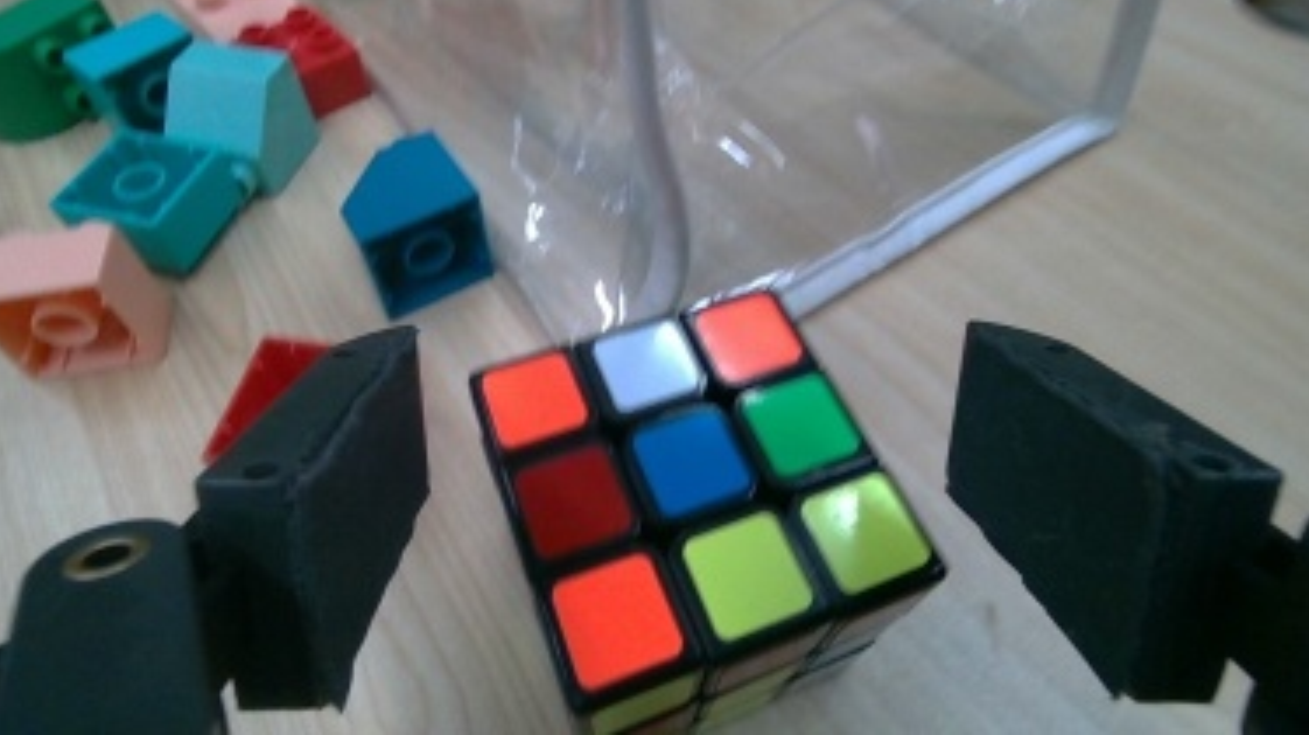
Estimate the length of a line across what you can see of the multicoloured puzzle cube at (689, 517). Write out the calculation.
Actual size ~ 5.3 cm
Opposite edges: (528, 570), (878, 457)
Apparent size = sqrt((878 - 528)**2 + (570 - 457)**2) = 368 px
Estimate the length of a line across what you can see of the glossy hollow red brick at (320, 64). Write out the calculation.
Actual size ~ 3.7 cm
Opposite edges: (277, 24), (358, 101)
Apparent size = sqrt((358 - 277)**2 + (101 - 24)**2) = 112 px
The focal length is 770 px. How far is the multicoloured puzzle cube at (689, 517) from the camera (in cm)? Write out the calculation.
Distance from the camera = focal length * actual size / apparent size = 770 * 5.3 / 368 = 11.1 cm
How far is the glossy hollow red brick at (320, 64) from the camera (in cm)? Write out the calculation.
Distance from the camera = focal length * actual size / apparent size = 770 * 3.7 / 112 = 25.4 cm
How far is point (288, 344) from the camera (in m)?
0.17
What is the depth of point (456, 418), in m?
0.18
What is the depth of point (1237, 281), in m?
0.21
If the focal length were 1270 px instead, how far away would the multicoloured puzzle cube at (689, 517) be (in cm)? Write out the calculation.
Distance from the camera = focal length * actual size / apparent size = 1270 * 5.3 / 368 = 18.3 cm
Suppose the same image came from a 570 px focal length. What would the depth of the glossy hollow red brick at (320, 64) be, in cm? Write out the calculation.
Distance from the camera = focal length * actual size / apparent size = 570 * 3.7 / 112 = 18.8 cm
